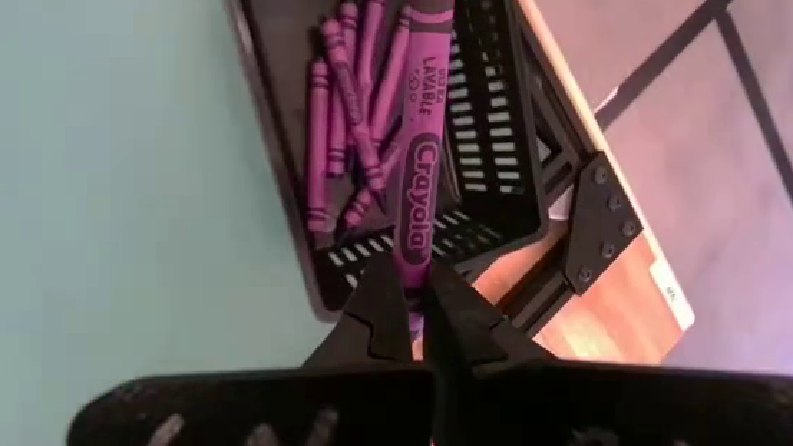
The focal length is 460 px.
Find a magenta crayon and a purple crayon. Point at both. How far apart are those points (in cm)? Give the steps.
Magenta crayon: pixel (367, 152), depth ≈ 20.6 cm
Purple crayon: pixel (316, 210), depth ≈ 20.2 cm
Difference in the image plane ≈ 3.4 cm
Depth difference = 20.6 − 20.2 = 0.4 cm
Straight-line distance = √(difference in the image plane² + depth difference²) = √(3.4² + 0.4²) = 3.4 cm
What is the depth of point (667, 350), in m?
0.295
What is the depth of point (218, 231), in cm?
21.4
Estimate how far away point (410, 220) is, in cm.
9.9
